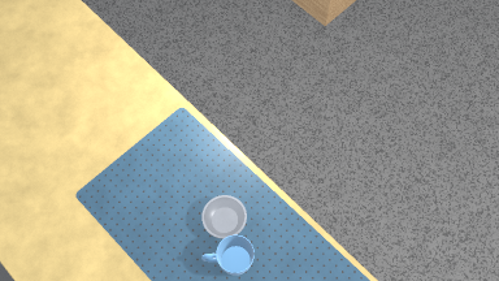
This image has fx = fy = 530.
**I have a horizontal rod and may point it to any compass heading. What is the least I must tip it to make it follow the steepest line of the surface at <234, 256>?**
about 0 degrees

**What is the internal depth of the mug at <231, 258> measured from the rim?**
about 2.4 in

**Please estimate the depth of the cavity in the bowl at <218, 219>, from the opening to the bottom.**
about 1.0 in

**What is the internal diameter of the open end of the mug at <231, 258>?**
about 3.0 in

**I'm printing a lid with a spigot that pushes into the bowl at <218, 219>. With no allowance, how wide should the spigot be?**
about 3.5 in

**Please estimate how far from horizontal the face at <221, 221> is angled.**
about 0 degrees

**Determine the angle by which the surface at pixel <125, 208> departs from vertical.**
about 90 degrees

